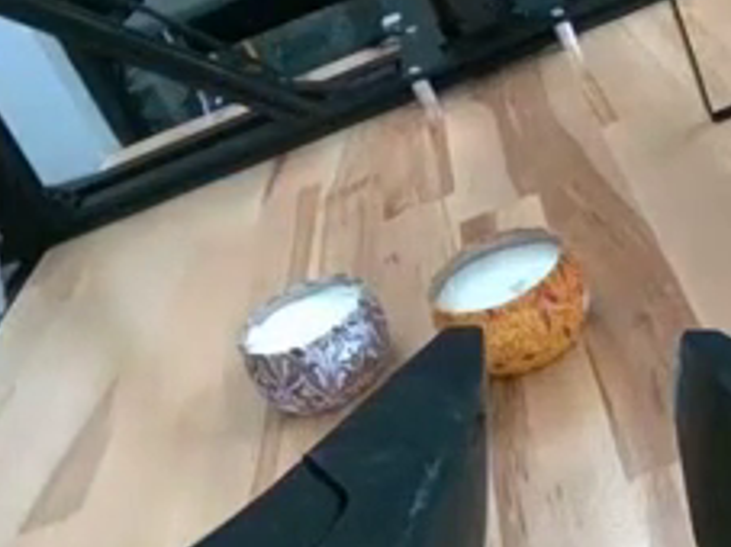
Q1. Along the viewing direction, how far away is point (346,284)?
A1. 47.1 cm

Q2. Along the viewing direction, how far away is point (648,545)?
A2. 31.3 cm

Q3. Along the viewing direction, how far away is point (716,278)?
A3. 40.9 cm

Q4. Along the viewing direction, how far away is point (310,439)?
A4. 44.5 cm

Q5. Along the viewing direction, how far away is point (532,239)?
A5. 43.1 cm

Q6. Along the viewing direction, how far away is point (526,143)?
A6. 60.6 cm

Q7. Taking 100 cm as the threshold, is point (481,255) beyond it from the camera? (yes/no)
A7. no

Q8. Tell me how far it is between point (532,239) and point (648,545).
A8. 15.3 cm

